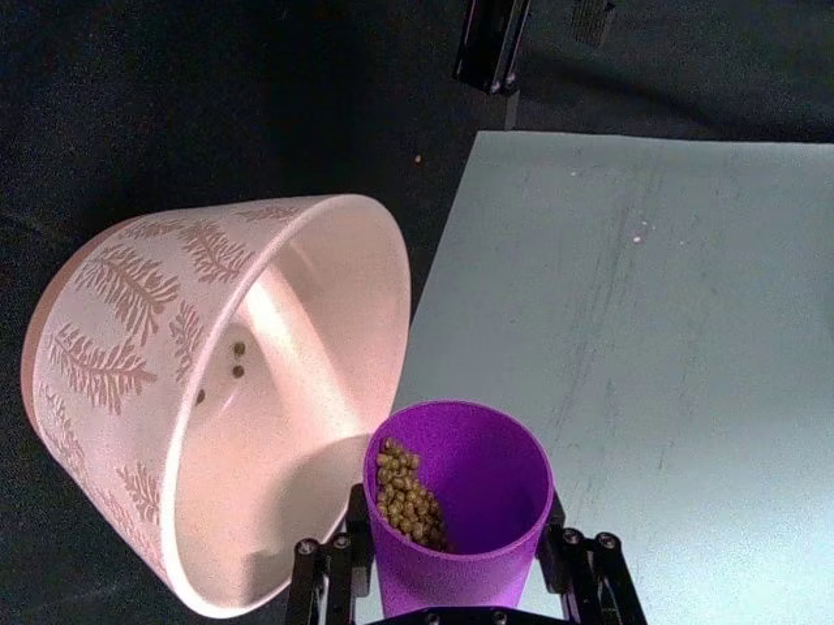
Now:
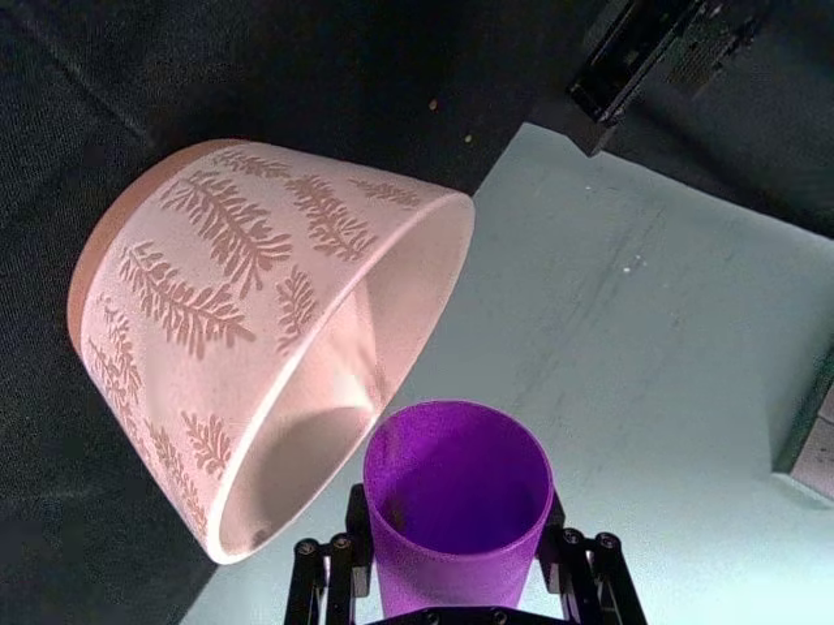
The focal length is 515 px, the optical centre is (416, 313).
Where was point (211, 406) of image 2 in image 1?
[135, 454]
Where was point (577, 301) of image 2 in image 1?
[597, 284]
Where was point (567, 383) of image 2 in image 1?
[612, 368]
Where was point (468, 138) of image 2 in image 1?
[418, 158]
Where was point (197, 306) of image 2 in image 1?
[109, 366]
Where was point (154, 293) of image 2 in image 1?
[76, 367]
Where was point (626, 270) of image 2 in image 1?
[636, 239]
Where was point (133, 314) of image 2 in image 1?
[65, 392]
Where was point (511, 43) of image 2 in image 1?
[428, 58]
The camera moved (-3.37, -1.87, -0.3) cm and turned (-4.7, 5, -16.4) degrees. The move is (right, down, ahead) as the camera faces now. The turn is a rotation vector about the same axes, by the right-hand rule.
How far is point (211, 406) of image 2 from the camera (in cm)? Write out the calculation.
Same point in image 1: (135, 454)
Lens distortion: small
With the camera's turn undone = (135, 454) rotated by (4.7, -5, 16.4) degrees = (54, 322)
Disparity in x = 54 - 211 = -157 px
Pixels from centre = 54 - 416 = -362 px
Depth = (focal length * move right - pixels from centre * move ahead) / disparity = (515 * (-3.37) - (-362) * (-0.3)) / (-157) = (-1735.55 - 108.6) / (-157) = -1844.15 / (-157) = 11.7 cm
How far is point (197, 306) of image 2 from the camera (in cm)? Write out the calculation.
Same point in image 1: (109, 366)
Lens distortion: small
With the camera's turn undone = (109, 366) rotated by (4.7, -5, 16.4) degrees = (48, 225)
Disparity in x = 48 - 197 = -149 px
Pixels from centre = 48 - 416 = -368 px
Depth = (focal length * move right - pixels from centre * move ahead) / disparity = (515 * (-3.37) - (-368) * (-0.3)) / (-149) = (-1735.55 - 110.4) / (-149) = -1845.95 / (-149) = 12.4 cm
